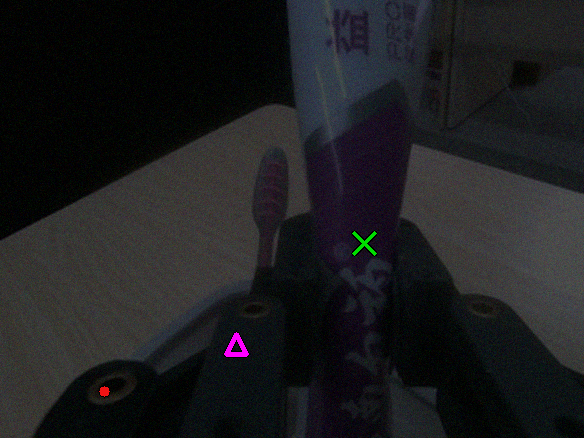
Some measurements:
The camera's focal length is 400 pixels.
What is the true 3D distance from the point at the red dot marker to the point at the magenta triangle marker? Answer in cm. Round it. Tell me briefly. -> About 2cm apart.
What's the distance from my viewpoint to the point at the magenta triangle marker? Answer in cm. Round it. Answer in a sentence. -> It's roughly 6cm from the lens.
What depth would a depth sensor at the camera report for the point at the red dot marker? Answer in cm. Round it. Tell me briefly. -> Roughly 6cm.
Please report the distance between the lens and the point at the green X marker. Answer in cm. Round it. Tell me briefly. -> Approximately 8cm.
